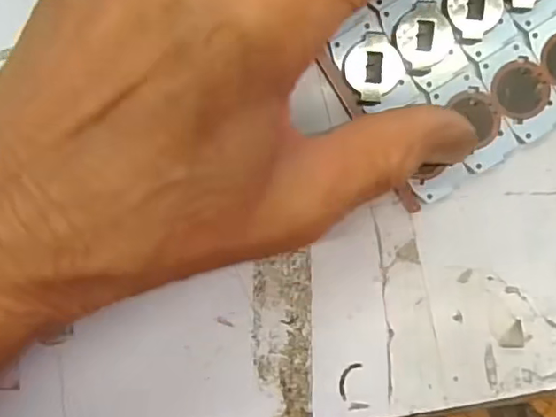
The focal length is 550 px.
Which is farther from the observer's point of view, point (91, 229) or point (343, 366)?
point (343, 366)

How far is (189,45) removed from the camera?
0.349 feet

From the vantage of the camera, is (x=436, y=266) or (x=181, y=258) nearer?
(x=181, y=258)

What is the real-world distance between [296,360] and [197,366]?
31mm

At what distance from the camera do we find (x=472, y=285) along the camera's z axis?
18.2cm

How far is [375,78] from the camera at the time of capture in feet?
0.547

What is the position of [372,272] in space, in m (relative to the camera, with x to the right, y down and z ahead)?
(0.030, 0.020, 0.180)

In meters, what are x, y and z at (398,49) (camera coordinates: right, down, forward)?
(0.037, -0.049, 0.165)

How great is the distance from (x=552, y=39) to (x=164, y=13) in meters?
0.127

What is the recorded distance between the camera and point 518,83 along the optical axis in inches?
6.78

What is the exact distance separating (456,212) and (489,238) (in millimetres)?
14

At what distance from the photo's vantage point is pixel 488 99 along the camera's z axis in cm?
17.3

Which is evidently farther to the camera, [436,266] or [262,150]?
[436,266]

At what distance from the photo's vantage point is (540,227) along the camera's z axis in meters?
0.181

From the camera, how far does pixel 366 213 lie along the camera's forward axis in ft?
0.583

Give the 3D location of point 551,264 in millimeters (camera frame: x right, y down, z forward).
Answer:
(88, 17, 182)

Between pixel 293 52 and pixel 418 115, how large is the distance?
0.056 m

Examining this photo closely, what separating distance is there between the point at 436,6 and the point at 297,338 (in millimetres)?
113

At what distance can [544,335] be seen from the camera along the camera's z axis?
185 mm

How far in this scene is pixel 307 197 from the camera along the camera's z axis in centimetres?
13.6

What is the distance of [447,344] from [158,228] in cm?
11.1
